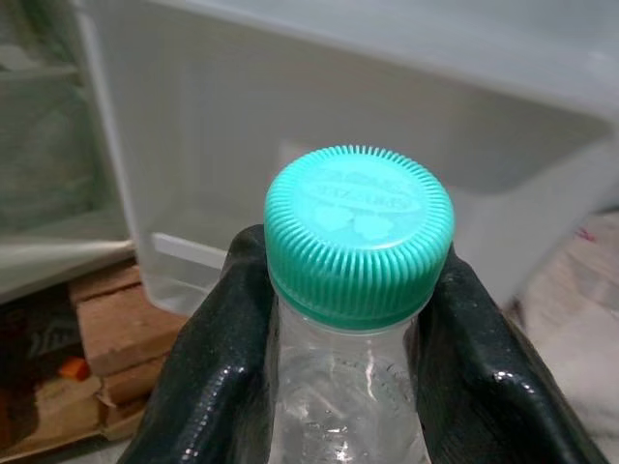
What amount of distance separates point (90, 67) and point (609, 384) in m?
1.069

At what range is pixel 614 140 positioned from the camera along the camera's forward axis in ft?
0.733

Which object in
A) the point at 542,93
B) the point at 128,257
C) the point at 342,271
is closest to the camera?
the point at 342,271

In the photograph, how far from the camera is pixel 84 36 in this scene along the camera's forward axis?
236 millimetres

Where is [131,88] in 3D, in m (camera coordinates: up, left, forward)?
(0.097, 0.123, 0.270)

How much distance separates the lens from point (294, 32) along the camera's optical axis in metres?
0.223

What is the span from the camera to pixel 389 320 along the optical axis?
0.211 ft

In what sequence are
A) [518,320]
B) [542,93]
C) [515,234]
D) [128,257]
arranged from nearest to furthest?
[542,93]
[515,234]
[128,257]
[518,320]

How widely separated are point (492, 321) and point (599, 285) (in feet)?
3.939

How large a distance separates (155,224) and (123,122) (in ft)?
0.356

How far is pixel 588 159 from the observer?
0.786 ft

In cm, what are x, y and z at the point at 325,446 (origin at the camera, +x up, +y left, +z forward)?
(-5.6, -0.4, 10.1)

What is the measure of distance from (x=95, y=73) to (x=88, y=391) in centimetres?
56.3

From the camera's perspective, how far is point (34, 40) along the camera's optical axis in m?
0.404

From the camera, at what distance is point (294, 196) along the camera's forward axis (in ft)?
0.220

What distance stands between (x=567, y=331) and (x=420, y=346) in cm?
102.5

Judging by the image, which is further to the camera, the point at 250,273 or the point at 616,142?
the point at 616,142

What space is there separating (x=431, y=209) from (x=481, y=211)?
0.909 ft

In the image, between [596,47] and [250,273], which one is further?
[596,47]

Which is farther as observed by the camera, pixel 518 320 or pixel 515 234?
pixel 518 320

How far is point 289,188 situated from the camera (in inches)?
2.71

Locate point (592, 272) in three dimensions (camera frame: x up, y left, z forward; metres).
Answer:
(-0.118, -0.760, 1.042)

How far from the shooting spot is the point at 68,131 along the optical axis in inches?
19.07
